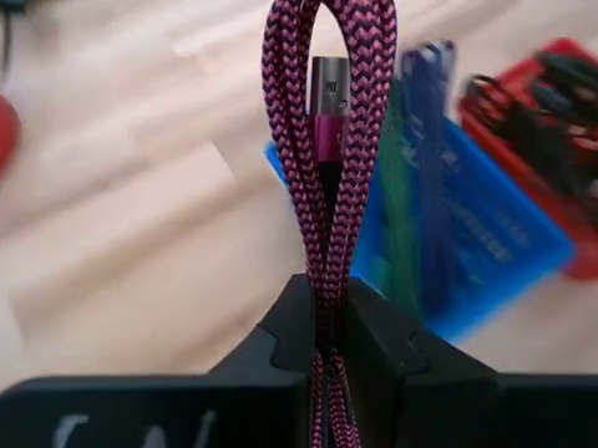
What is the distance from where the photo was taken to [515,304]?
0.886ft

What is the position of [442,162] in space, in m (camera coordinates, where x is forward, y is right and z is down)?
(0.247, 0.088, -0.038)

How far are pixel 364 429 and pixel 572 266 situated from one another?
24.6cm

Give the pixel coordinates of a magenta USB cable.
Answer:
[329, 138]

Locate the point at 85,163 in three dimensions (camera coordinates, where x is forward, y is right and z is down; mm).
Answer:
(312, -167, -47)

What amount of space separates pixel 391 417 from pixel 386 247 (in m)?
0.20

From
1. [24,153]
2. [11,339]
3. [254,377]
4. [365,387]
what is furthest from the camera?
[24,153]

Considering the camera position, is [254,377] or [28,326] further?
[28,326]

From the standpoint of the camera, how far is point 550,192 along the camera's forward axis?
23.5 cm

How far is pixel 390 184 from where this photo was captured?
0.25 meters

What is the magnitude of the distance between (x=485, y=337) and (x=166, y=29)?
0.37 metres

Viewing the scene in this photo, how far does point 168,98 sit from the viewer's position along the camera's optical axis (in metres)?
0.34

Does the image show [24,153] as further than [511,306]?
Yes

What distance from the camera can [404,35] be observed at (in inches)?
14.69

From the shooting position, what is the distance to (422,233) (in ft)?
0.81

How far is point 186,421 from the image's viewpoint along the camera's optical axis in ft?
0.12

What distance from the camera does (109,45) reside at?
1.196ft

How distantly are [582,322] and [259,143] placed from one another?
0.26m
